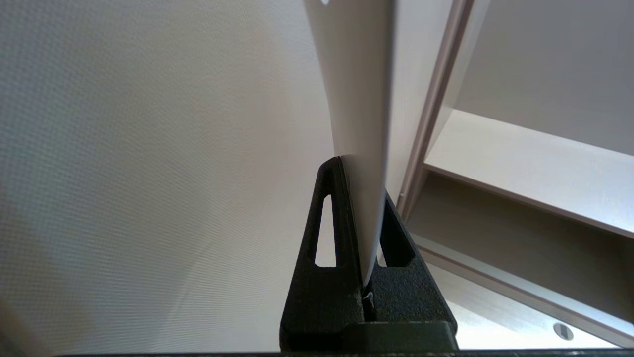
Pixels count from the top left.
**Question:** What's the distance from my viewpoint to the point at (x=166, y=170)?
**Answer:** Close to 13.4 cm.

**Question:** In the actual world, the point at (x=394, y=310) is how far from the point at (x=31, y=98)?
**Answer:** About 10.8 cm, straight-line.

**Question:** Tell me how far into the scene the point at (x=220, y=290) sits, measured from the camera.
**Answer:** Depth: 20.9 cm.

